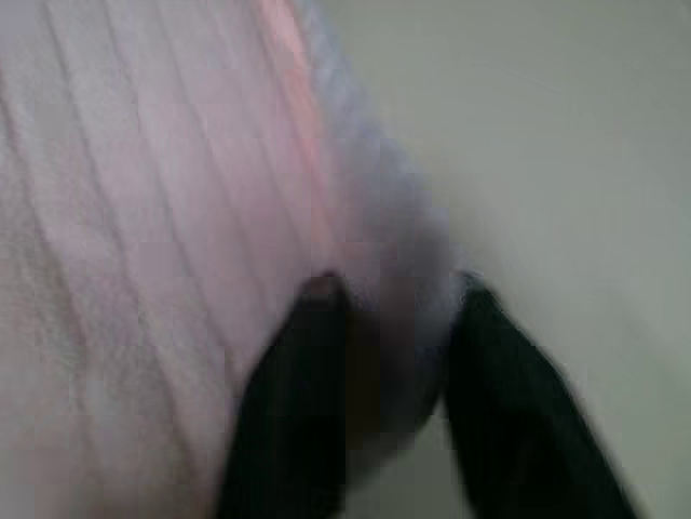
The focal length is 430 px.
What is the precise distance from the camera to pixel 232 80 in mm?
122

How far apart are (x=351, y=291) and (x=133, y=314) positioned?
0.148 feet

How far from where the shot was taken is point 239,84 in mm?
122

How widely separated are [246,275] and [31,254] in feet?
0.143

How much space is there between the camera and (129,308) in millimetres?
88

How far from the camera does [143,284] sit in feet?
0.299

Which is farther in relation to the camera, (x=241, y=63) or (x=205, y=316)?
(x=241, y=63)

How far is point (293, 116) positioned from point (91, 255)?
0.207 ft

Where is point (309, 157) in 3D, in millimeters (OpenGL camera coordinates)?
(-8, 27, -114)

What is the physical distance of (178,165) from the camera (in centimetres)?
10.8

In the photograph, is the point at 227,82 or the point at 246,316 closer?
the point at 246,316

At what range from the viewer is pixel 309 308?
7.3cm

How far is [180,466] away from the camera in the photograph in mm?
76

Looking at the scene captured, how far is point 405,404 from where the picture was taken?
7.9cm

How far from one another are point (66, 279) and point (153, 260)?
0.056 feet

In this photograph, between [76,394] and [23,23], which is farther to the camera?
[23,23]

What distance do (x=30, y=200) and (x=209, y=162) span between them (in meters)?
0.040

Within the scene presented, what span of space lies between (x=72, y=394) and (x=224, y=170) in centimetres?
6.1

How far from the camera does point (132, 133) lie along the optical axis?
10.8 centimetres

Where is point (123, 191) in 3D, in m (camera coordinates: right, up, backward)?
(-0.051, 0.016, -0.100)

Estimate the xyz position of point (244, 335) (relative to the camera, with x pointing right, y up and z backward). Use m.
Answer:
(-0.020, -0.016, -0.090)
